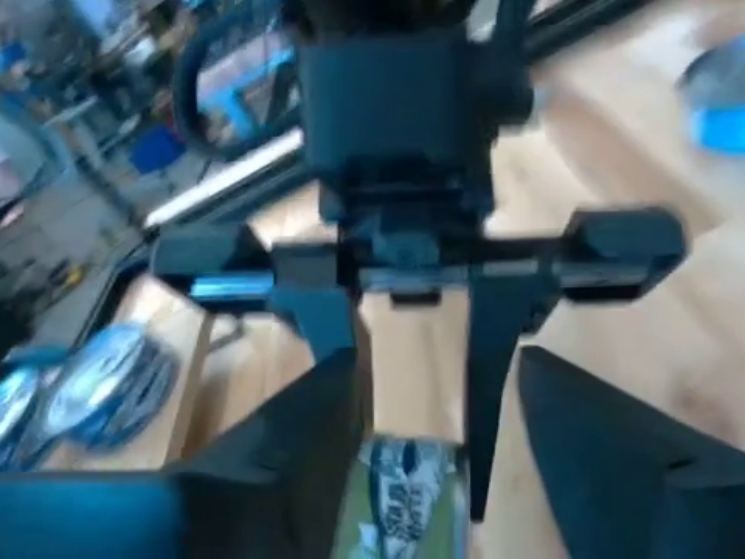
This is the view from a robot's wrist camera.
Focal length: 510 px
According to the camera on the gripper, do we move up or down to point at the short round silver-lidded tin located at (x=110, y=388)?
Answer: Down.
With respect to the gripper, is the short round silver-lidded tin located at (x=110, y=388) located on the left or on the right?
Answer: Left.
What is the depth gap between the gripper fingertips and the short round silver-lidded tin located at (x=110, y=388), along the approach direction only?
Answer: 16.8 cm.
